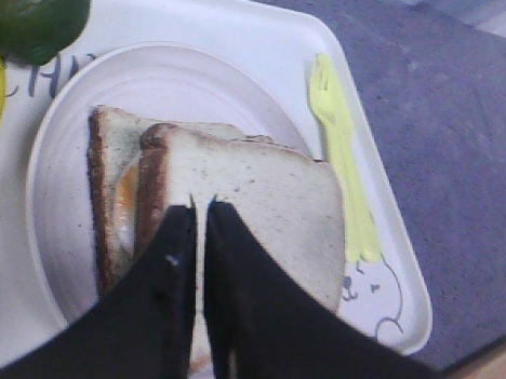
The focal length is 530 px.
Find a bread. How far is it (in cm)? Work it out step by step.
Location: (116, 129)
Endpoints: (96, 260), (125, 111)
Apparent span = sqrt((125 - 96)^2 + (260 - 111)^2) = 152 px
Real span ≈ 7.6 cm
Distance = focal length * real span / apparent span = 530 * 7.6 / 152 = 26.5 cm
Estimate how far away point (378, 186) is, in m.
0.416
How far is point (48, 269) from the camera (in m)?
0.224
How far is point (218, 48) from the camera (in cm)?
37.7
